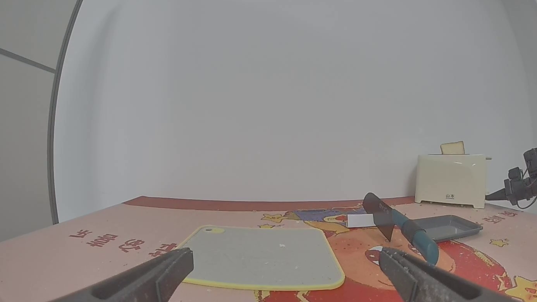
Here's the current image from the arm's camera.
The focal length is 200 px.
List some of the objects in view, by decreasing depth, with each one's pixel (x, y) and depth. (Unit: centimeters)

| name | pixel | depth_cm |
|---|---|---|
| cream toaster | [460, 179] | 47.6 |
| dark grey tray | [448, 227] | 34.6 |
| teal handled hammer | [385, 218] | 34.4 |
| grey cutting board | [280, 259] | 28.1 |

